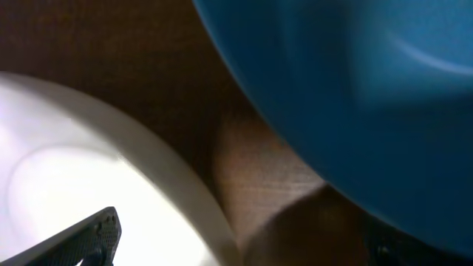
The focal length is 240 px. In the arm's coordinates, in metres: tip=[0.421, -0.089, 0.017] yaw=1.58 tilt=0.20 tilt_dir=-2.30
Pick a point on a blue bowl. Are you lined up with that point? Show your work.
Blue bowl: pixel (355, 89)
Going straight down, the gripper lands at: (241, 191)
Gap right in the image ≈ 0.044 m
Gap up in the image ≈ 0.051 m
Image right, in the arm's axes = (cos(yaw), sin(yaw)) = (cos(1.58), sin(1.58)) = (-0.009, 1.000)
Image up, in the arm's axes = (-sin(yaw), cos(yaw)) = (-1.000, -0.009)
Move = gap right × image right + gap up × image up = 0.044 × (-0.009, 1.000) + 0.051 × (-1.000, -0.009) = (-0.051, 0.044) m
Target = tip + move = (0.421, -0.089) + (-0.051, 0.044) = (0.370, -0.045) m
Distance to move = √((-0.051)² + 0.044²) = 0.067 m
Lined up (within 0.02 m)? 0.067 ≥ 0.02, so no
